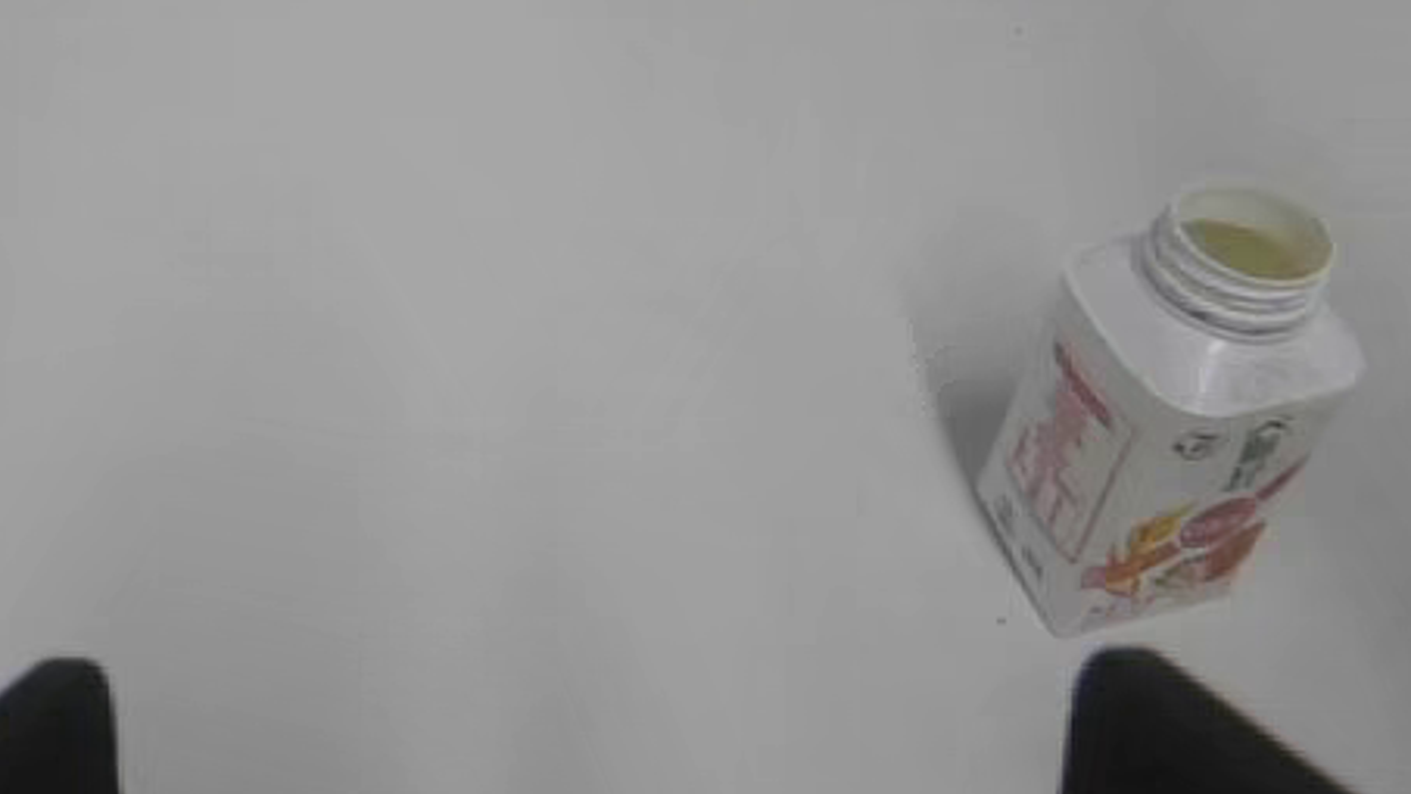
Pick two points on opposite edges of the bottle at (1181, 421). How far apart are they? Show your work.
Actual span ≈ 6.5 cm
Opposite edges: (1046, 339), (1288, 486)
Span in the image = sqrt((1288 - 1046)^2 + (486 - 339)^2) = 283 px
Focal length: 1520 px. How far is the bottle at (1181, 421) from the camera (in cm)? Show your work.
Distance from the camera = focal length * actual span / span in the image = 1520 * 6.5 / 283 = 34.9 cm
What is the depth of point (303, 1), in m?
0.59
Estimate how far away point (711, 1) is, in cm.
60.2
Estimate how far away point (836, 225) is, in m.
0.51
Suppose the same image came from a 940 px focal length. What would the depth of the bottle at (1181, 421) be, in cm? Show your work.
Distance from the camera = focal length * actual span / span in the image = 940 * 6.5 / 283 = 21.6 cm
